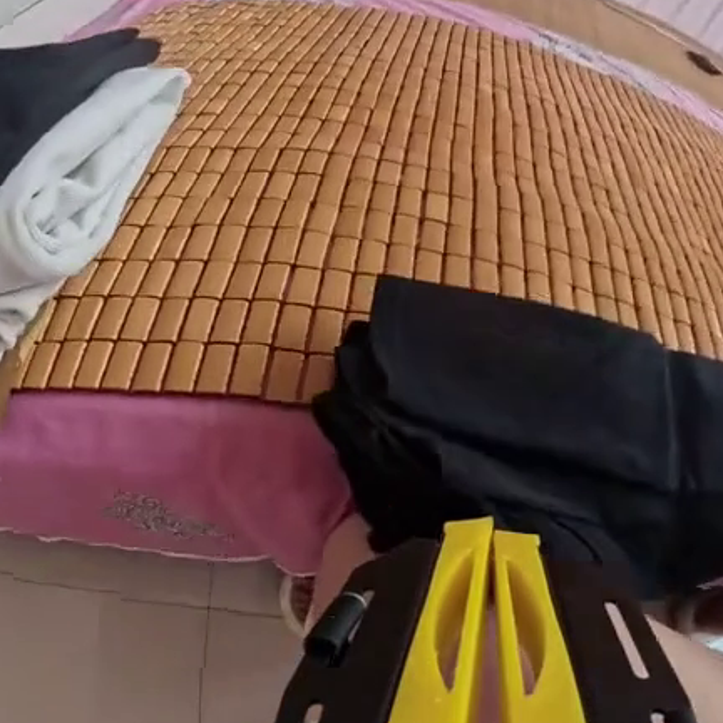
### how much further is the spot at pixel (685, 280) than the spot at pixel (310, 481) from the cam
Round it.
around 13 cm

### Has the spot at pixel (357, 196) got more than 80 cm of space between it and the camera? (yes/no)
no

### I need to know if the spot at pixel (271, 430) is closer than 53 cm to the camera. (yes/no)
yes

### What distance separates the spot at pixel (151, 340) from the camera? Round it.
around 36 cm

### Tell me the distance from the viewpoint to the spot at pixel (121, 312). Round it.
around 37 cm

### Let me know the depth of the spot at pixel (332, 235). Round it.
around 44 cm

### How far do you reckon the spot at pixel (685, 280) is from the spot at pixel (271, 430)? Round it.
around 48 cm

